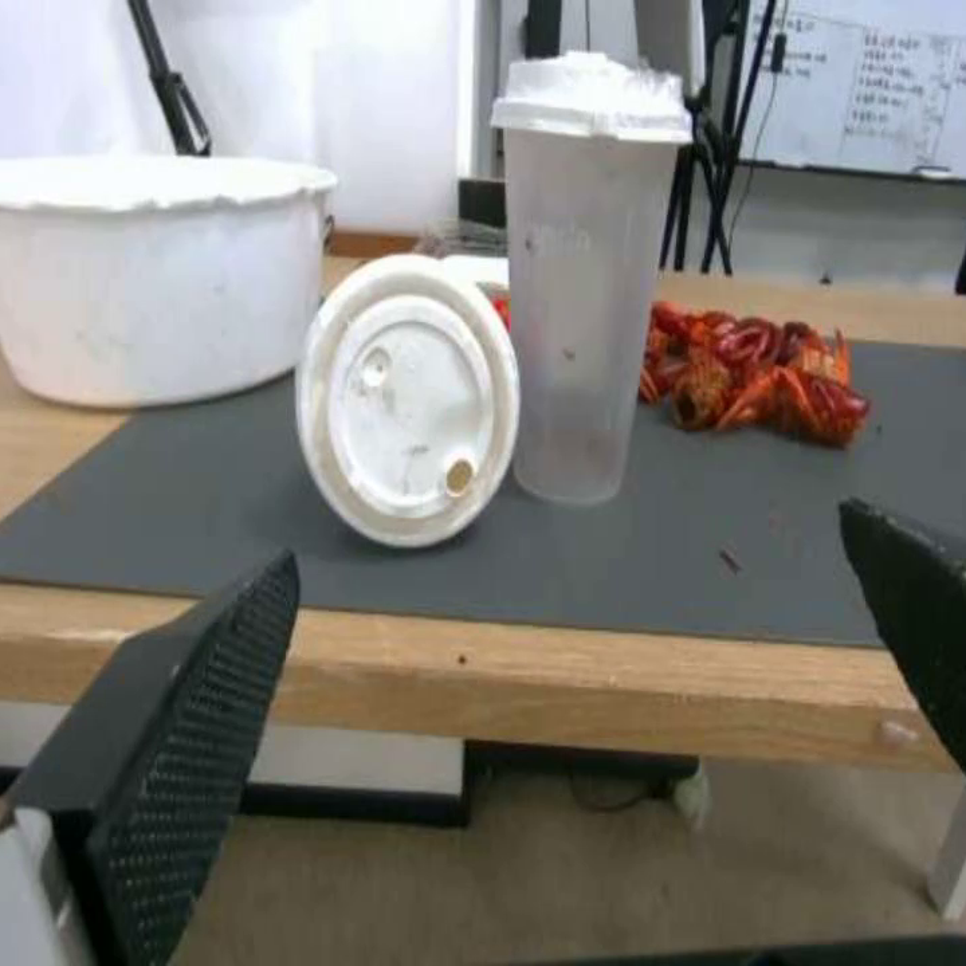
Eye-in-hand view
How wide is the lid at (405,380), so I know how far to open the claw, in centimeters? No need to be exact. 9 cm
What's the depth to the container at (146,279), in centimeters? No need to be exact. 35 cm
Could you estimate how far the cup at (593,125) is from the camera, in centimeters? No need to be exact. 25 cm
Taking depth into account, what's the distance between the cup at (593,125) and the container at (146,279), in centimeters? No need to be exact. 25 cm
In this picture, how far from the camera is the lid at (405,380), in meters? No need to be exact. 0.26 m
